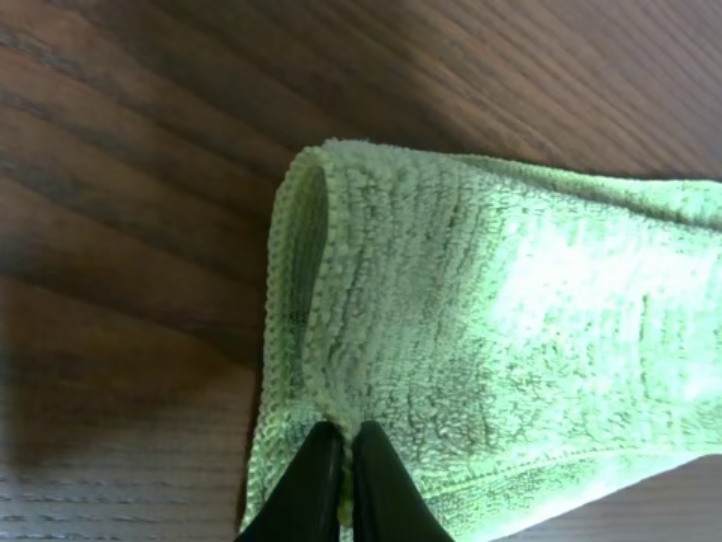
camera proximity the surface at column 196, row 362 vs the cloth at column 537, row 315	the surface at column 196, row 362
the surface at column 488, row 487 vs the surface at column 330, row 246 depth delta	45 mm
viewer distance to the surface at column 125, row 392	101 mm
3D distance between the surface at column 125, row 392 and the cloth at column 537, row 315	123 mm
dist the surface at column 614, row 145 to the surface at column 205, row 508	179 mm
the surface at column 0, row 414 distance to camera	90 mm
